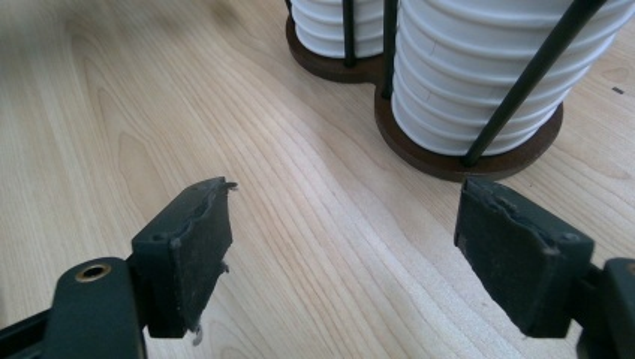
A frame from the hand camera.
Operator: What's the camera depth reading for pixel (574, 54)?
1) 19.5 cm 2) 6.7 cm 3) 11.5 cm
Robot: 3)
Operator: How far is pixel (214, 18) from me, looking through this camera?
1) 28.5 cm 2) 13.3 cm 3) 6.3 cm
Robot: 1)
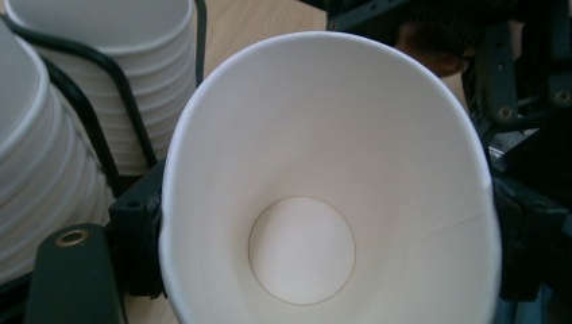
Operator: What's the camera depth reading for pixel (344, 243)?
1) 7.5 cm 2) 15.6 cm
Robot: 2)
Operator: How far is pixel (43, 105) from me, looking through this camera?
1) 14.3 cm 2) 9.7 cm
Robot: 2)
